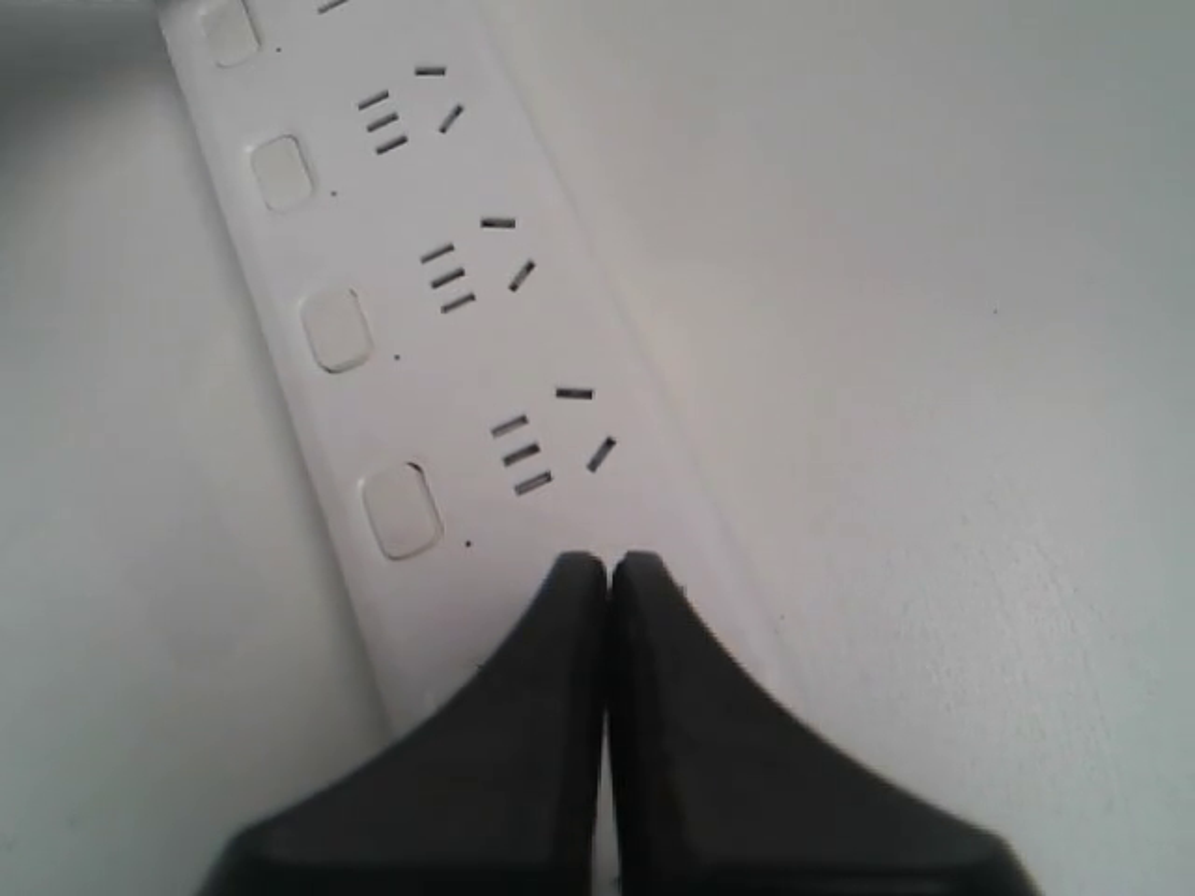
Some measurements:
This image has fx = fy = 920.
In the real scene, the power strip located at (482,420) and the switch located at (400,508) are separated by 0.02m, point to point.
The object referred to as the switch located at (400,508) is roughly 0.02m long.
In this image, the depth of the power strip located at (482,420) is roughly 0.18m.
